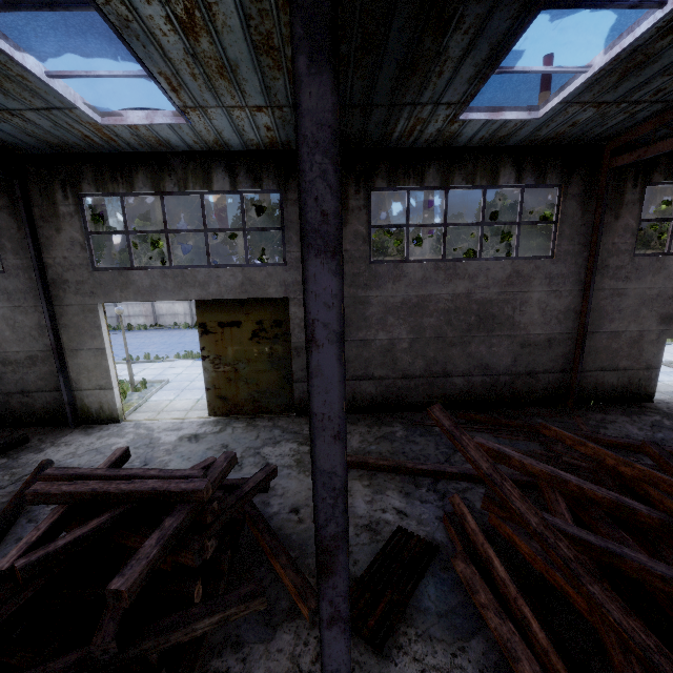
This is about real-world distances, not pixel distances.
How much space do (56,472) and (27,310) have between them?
7092 mm

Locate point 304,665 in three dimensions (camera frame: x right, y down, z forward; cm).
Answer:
(-41, 418, 429)

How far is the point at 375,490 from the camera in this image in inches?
292

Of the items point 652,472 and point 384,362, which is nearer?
point 652,472

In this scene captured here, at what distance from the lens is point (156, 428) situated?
1043 cm

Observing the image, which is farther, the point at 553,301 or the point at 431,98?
the point at 553,301

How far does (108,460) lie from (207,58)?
711 centimetres

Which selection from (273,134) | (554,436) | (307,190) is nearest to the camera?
(307,190)

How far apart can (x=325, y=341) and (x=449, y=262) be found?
8.86 m

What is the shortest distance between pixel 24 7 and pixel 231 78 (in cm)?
280

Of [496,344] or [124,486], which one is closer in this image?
[124,486]

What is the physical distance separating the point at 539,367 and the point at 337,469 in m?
10.8

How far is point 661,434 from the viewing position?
368 inches

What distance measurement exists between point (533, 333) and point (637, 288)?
3.40 metres

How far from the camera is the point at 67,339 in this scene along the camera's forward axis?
33.1 ft

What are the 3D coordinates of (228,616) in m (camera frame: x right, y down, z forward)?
(-1.32, 3.44, 4.12)

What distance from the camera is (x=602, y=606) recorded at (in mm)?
3730

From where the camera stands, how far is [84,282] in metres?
9.74

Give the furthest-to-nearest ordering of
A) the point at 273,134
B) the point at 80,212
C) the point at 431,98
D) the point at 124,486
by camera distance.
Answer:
the point at 80,212, the point at 273,134, the point at 431,98, the point at 124,486

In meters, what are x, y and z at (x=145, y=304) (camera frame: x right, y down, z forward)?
(-15.06, -2.53, 26.55)

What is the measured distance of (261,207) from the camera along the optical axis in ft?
86.7

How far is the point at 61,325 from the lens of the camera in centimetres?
1000

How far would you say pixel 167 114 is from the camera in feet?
24.5
